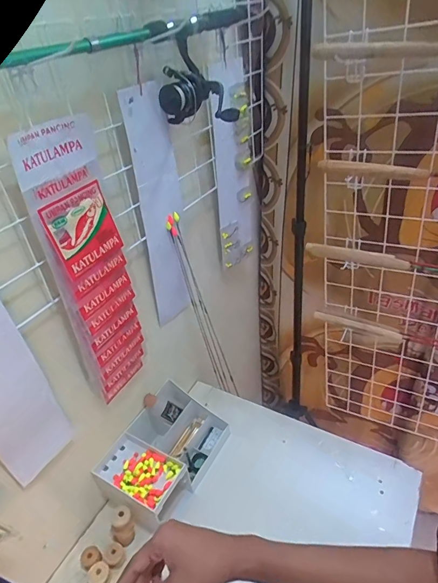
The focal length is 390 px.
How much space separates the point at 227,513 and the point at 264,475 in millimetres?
94

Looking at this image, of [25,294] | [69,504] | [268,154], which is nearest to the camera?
[25,294]

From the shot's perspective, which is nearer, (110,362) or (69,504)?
(110,362)

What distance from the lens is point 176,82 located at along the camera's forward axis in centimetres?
57.1

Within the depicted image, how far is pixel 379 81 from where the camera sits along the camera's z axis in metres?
0.603

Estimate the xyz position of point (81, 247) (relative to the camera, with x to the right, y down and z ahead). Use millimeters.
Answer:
(-177, -57, 496)

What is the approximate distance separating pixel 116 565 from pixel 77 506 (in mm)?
122

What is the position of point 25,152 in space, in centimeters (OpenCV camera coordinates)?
(-21.0, -15.1, 42.0)

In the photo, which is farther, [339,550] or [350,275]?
[350,275]

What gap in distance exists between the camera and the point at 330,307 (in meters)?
0.900

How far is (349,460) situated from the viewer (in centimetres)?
73.0

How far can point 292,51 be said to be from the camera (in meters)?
0.758

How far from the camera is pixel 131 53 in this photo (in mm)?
514

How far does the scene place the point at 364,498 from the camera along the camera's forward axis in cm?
68.6

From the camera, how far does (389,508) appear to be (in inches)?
26.37

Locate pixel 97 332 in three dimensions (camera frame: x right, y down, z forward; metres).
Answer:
(-0.177, 0.060, 0.561)

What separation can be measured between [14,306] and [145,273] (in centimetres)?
24.5

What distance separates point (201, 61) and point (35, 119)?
37.5cm

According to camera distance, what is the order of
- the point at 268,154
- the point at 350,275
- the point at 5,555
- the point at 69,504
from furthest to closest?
1. the point at 268,154
2. the point at 350,275
3. the point at 69,504
4. the point at 5,555

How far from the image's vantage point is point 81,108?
481mm

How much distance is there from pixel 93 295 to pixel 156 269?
176 mm

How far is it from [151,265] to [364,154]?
1.372ft
